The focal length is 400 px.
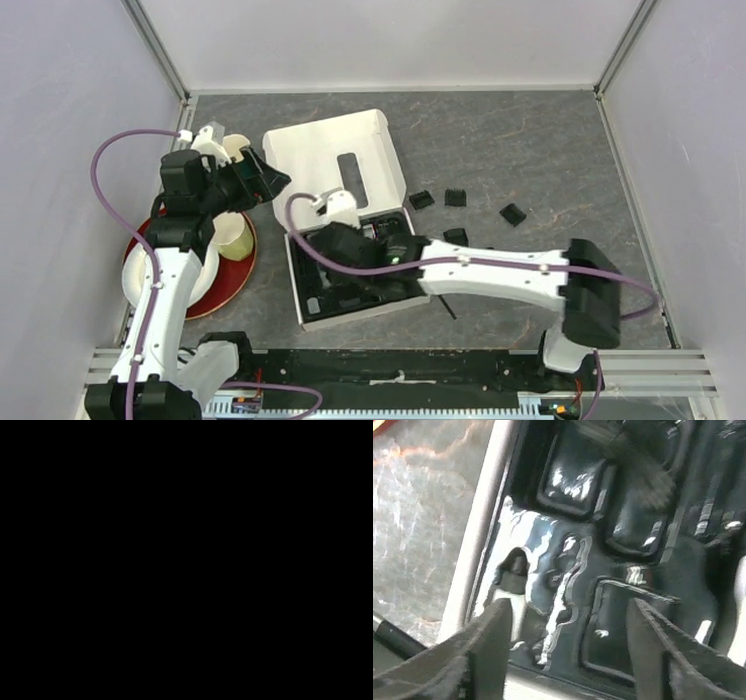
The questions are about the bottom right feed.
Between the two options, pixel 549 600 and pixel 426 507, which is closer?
pixel 549 600

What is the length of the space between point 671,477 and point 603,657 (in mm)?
114

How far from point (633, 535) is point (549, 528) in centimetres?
5.3

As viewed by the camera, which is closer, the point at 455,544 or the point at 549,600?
the point at 549,600

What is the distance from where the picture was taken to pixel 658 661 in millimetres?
92

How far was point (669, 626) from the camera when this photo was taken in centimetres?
11.3

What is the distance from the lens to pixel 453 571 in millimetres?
307

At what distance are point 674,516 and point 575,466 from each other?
0.077 m

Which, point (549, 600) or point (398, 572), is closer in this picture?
point (549, 600)

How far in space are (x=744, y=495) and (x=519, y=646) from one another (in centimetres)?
15.9

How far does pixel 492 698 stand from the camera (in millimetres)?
109

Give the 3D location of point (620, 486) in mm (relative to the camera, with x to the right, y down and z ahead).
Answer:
(38, -46, 246)

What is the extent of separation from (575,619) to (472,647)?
14.4 cm

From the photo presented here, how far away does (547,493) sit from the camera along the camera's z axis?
272 millimetres

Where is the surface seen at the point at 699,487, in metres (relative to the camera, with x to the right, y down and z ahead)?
(0.080, -0.042, 0.222)

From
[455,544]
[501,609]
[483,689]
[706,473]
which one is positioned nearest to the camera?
[483,689]

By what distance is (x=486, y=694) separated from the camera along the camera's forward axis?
0.334 ft

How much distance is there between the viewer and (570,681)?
0.239m

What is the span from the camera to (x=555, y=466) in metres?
0.267

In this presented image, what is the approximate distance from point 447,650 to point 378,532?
25.4 centimetres

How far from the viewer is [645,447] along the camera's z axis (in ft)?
0.772

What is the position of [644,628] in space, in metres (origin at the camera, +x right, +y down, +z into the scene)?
(0.024, 0.020, 0.112)

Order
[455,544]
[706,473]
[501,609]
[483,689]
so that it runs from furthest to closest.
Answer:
[455,544] → [706,473] → [501,609] → [483,689]
